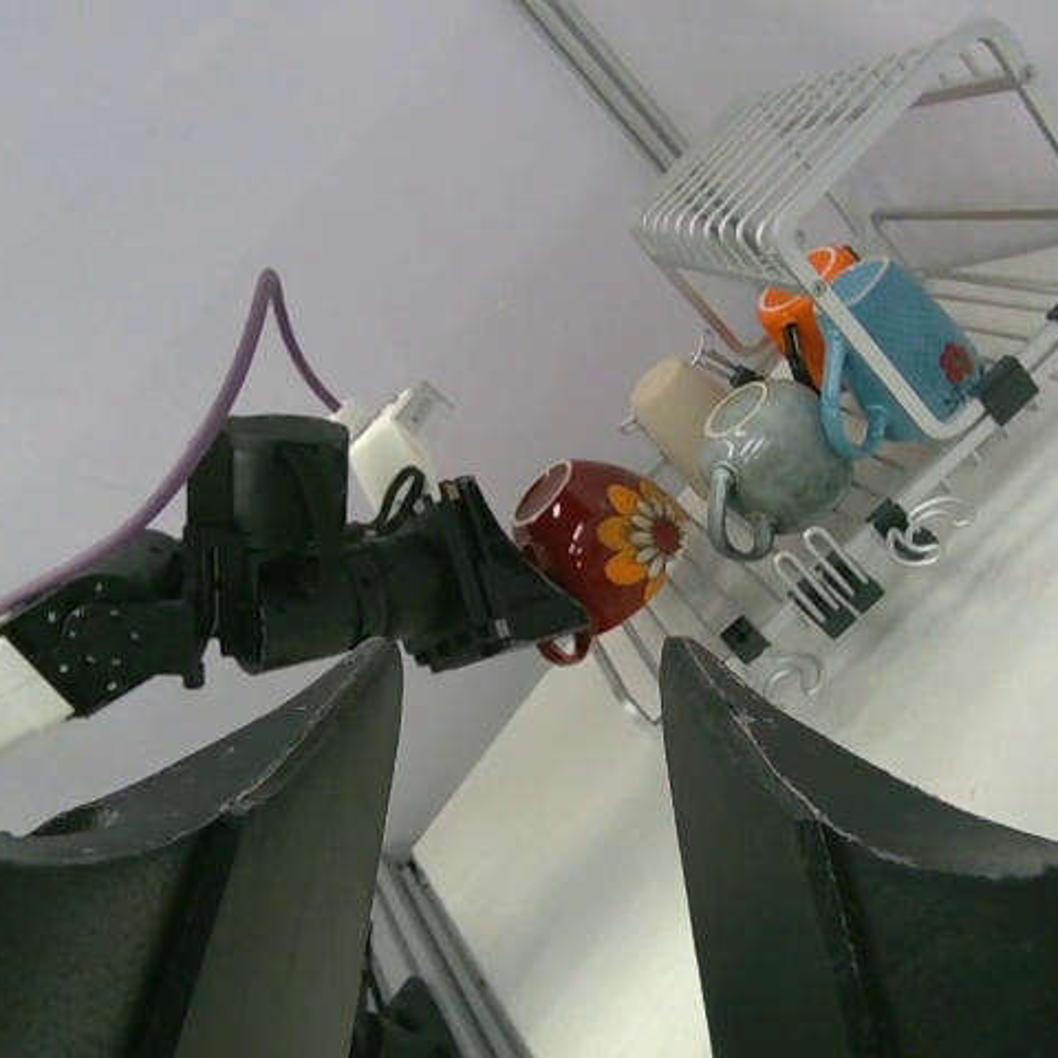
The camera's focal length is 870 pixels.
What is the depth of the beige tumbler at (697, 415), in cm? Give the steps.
Real size ≈ 6.8 cm
Edge pixels: (660, 448), (726, 390)
Size in pixels = √((726 - 660)² + (448 - 390)²) = 88 px
Depth = focal length × real size / size in pixels = 870 × 6.8 / 88 = 67.2 cm
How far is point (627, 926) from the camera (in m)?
0.53
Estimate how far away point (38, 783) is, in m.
0.72
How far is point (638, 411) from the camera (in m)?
0.68
